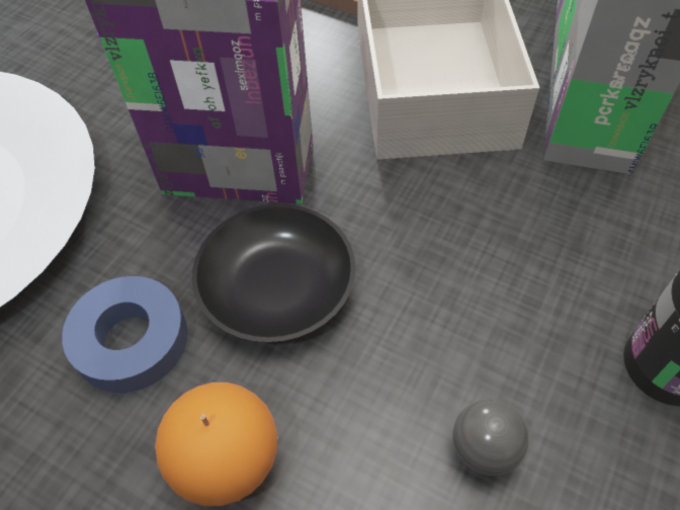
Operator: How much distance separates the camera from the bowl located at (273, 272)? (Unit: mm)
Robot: about 432 millimetres
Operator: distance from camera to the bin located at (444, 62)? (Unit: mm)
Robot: about 542 millimetres
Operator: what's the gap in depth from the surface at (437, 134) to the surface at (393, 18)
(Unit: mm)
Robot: about 89 millimetres
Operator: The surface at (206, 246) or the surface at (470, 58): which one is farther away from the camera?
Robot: the surface at (470, 58)
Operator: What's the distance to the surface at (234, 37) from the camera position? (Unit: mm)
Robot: about 353 millimetres
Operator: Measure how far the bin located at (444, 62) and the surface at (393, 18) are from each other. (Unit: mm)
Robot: about 62 millimetres
